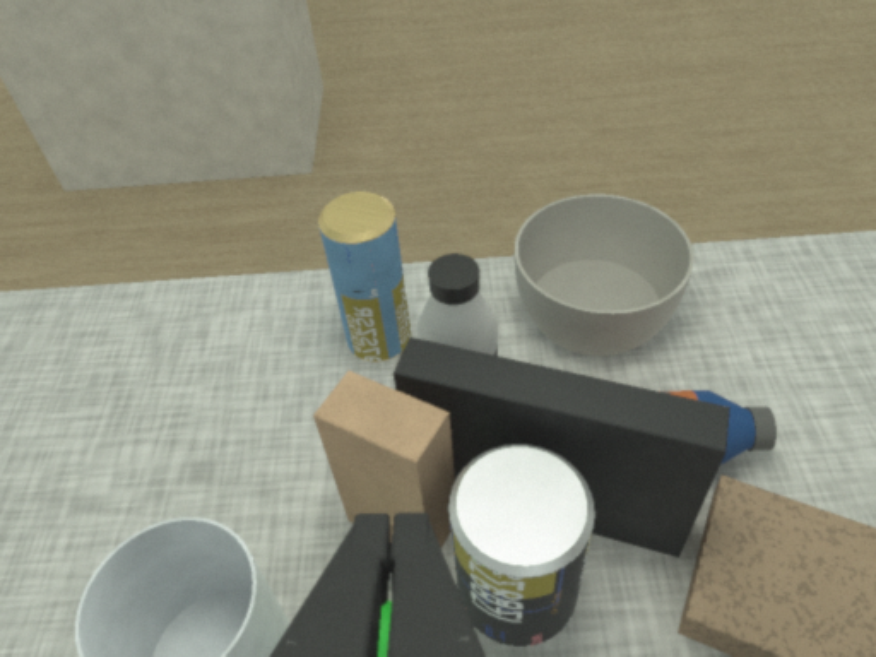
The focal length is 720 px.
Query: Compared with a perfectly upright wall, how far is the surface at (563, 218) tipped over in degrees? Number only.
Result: 4
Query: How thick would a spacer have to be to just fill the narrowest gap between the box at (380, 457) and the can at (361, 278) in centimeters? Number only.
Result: 10.4
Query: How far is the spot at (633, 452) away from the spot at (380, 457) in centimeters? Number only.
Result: 13.6
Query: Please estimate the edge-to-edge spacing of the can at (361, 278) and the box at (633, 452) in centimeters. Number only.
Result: 8.8
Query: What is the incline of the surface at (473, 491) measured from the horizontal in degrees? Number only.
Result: 0
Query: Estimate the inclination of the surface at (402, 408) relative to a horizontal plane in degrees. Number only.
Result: 0
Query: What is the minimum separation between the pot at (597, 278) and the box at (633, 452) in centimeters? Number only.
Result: 10.5
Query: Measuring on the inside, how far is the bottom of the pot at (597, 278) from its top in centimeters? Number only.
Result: 6.0
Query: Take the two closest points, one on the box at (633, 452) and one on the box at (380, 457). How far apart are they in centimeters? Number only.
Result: 0.9
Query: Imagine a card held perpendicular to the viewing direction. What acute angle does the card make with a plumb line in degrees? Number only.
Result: 48
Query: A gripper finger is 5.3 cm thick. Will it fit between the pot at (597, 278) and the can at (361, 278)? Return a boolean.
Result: true
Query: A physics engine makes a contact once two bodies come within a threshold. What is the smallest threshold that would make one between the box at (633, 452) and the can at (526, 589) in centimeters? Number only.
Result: 1.1
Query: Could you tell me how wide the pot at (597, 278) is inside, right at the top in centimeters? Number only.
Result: 12.9
